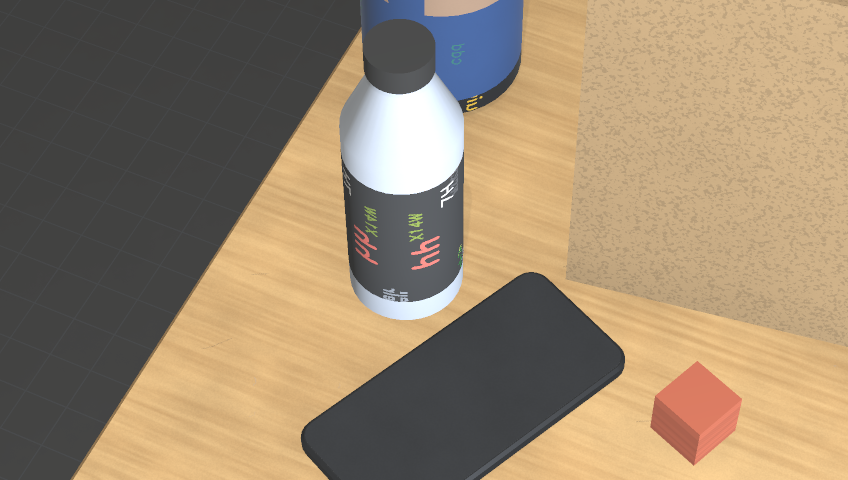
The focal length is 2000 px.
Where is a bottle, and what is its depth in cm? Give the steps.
Location: (403, 176)
Endpoints: (342, 169), (463, 169)
Size in pixels = 463 - 342 = 121 px
True size ≈ 5.3 cm
Distance from the camera = focal length × true size / size in pixels = 2000 × 5.3 / 121 = 87.6 cm
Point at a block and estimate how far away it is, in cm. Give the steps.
Location: (695, 413)
Endpoints: (668, 442), (721, 382)
Size in pixels = √((721 - 668)² + (442 - 382)²) = 80 px
True size ≈ 3.6 cm
Distance from the camera = focal length × true size / size in pixels = 2000 × 3.6 / 80 = 90.0 cm
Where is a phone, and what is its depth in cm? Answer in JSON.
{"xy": [469, 391], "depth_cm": 90.4}
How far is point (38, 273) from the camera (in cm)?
183.0
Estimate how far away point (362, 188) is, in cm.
86.5
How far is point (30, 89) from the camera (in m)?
1.96
